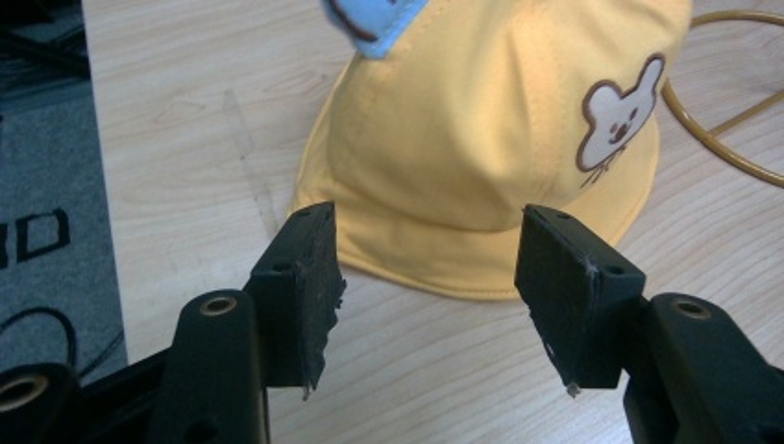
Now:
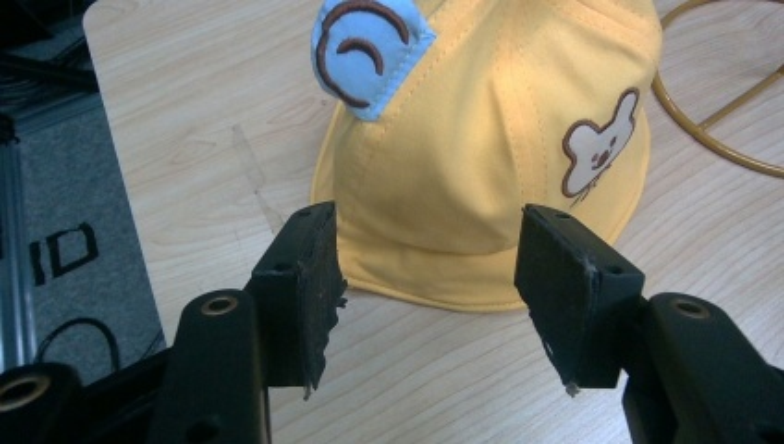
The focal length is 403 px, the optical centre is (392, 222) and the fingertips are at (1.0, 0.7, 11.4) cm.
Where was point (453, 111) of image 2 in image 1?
[469, 52]
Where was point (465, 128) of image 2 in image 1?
[479, 75]
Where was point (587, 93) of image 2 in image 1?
[612, 52]
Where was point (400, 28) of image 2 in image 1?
out of view
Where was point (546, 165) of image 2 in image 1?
[563, 126]
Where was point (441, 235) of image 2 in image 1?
[440, 202]
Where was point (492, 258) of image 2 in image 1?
[494, 237]
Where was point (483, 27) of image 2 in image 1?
out of view
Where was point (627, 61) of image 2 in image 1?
[655, 25]
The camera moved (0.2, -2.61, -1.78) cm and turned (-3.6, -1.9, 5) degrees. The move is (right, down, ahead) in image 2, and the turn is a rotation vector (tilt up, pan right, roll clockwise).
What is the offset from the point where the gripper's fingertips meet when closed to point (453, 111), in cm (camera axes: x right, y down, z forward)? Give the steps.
In image 1: (469, 52)
Lens distortion: small
Corrected for the turn = (469, 52) rotated by (3.6, 1.9, -5) degrees = (469, 13)
Disparity in y = 13 - 111 = -98 px
Pixels from centre = 13 - 222 = -209 px
Depth = (focal length * move down - pixels from centre * move ahead) / disparity = (403 * (-2.61) - (-209) * (-1.78)) / (-98) = (-1051.83 - 372.02) / (-98) = -1423.85 / (-98) = 14.5 cm
Right of the camera = (x - centre x) * depth / focal length = (453 - 392) * 14.5 / 403 = 2.2 cm
Down from the camera = (y - centre y) * depth / focal length = (111 - 222) * 14.5 / 403 = -4.0 cm
Offset = (right, down, depth) - fingertips = (2.2, -4.0, 14.5) - (1.0, 0.7, 11.4) = (1.2, -4.7, 3.1) cm
Would the fingertips close on that exact spot? no
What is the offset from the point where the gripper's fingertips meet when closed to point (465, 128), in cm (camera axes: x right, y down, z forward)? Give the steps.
In image 1: (479, 75)
Lens distortion: small
Corrected for the turn = (479, 75) rotated by (3.6, 1.9, -5) degrees = (481, 36)
Disparity in y = 36 - 128 = -92 px
Pixels from centre = 36 - 222 = -186 px
Depth = (focal length * move down - pixels from centre * move ahead) / disparity = (403 * (-2.61) - (-186) * (-1.78)) / (-92) = (-1051.83 - 331.08) / (-92) = -1382.91 / (-92) = 15.0 cm
Right of the camera = (x - centre x) * depth / focal length = (465 - 392) * 15.0 / 403 = 2.7 cm
Down from the camera = (y - centre y) * depth / focal length = (128 - 222) * 15.0 / 403 = -3.5 cm
Offset = (right, down, depth) - fingertips = (2.7, -3.5, 15.0) - (1.0, 0.7, 11.4) = (1.7, -4.2, 3.6) cm
Would the fingertips close on that exact spot? no
